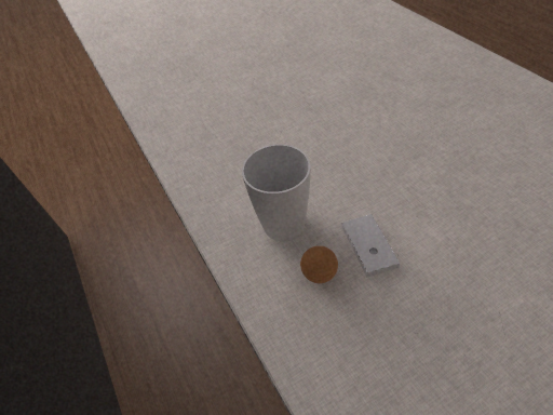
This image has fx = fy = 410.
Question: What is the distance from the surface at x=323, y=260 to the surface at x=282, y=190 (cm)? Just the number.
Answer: 11.4

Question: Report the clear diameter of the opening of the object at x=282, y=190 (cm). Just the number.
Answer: 6.7

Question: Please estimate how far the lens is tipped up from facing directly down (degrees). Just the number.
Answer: 40

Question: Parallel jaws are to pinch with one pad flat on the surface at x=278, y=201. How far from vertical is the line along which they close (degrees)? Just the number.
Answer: 87

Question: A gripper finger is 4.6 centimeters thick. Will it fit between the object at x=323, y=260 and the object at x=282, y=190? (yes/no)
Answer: No.

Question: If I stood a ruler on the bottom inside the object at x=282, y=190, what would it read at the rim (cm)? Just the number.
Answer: 9.4

